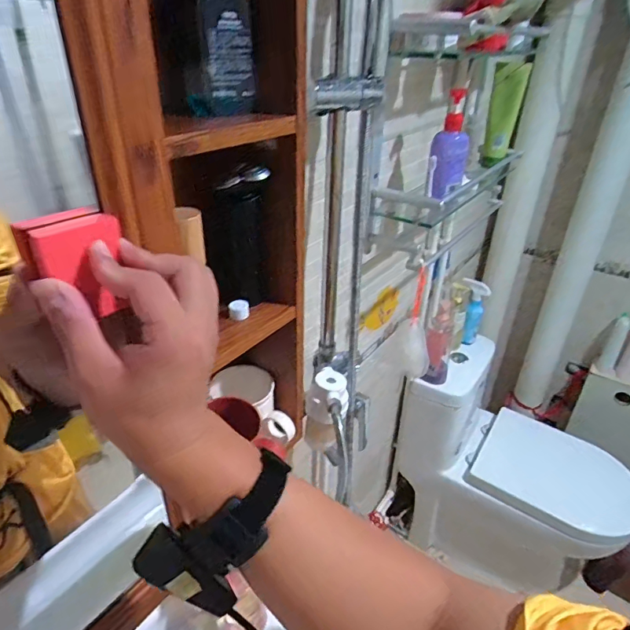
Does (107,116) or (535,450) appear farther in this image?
(535,450)

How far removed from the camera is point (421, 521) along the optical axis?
1615 mm

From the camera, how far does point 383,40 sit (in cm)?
54.8

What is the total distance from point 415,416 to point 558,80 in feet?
3.387

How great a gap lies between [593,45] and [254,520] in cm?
147.7

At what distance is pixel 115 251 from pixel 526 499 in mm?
1399

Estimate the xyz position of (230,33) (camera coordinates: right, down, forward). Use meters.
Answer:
(-0.071, -0.237, 0.380)

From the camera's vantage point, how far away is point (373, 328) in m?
1.074

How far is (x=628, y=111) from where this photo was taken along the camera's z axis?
1175mm

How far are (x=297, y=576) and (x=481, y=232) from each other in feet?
4.220

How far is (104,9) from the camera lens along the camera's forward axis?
24.1 cm

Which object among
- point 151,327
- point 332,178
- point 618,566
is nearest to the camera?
point 151,327

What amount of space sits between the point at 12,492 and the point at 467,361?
3.966 ft

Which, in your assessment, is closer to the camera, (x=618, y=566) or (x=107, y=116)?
(x=107, y=116)

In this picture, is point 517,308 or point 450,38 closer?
point 450,38

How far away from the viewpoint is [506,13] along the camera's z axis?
25.91 inches

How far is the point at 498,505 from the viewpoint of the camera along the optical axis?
4.474ft

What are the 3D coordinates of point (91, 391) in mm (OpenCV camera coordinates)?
(-128, 44, 259)

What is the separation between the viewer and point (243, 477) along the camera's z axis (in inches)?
11.30

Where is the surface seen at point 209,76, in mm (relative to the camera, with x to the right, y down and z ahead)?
(-91, -206, 390)

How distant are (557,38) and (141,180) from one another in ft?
4.311

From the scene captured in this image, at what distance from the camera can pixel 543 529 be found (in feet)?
4.347

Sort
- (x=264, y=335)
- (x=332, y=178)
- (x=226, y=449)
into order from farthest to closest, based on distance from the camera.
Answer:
(x=332, y=178) > (x=264, y=335) > (x=226, y=449)
